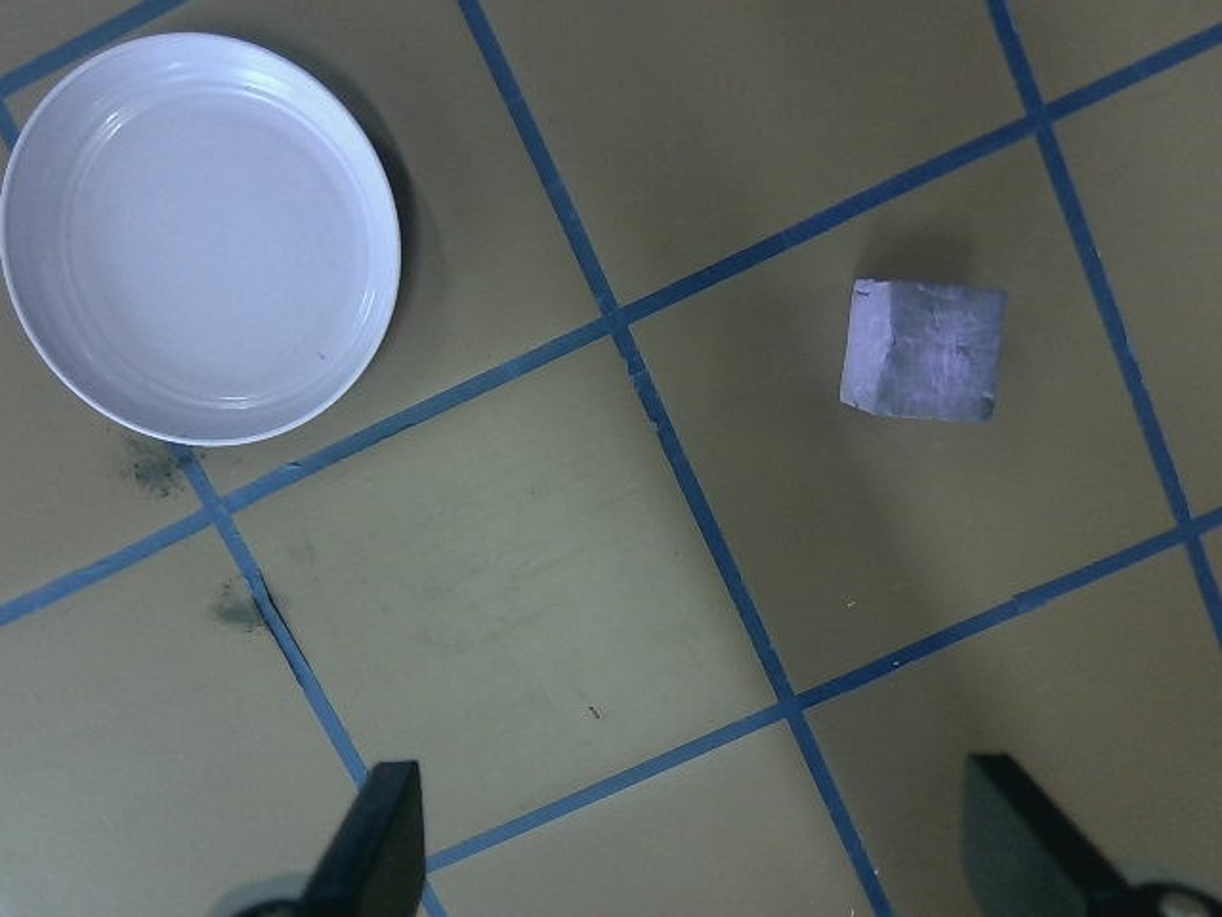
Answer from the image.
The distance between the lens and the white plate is 45.5 cm.
